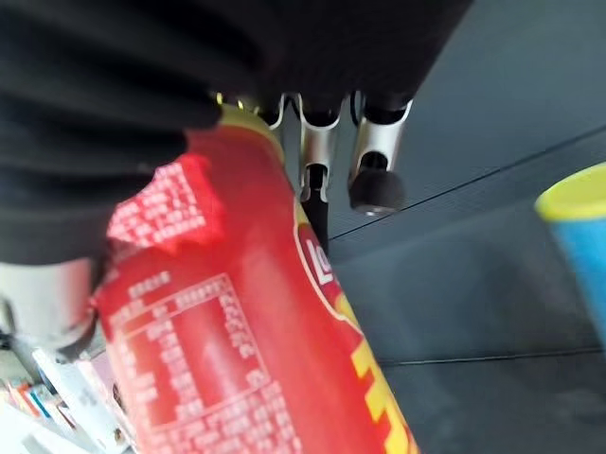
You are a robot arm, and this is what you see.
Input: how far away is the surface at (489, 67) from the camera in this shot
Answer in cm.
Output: Roughly 26.5 cm.
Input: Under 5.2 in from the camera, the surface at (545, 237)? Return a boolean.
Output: False
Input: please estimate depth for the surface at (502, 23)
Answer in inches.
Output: 9.6 in from the camera.
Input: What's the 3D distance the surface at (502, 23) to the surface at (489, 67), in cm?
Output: Roughly 3.3 cm in a straight line.
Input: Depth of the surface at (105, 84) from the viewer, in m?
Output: Somewhere near 0.043 m.
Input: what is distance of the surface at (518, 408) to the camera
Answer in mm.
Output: It's 440 mm away.
